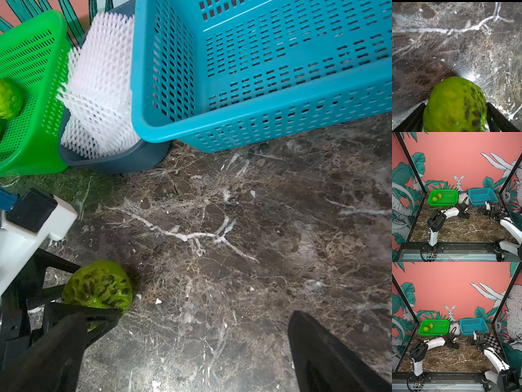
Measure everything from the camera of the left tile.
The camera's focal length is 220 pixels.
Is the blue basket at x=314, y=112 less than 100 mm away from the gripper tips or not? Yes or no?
no
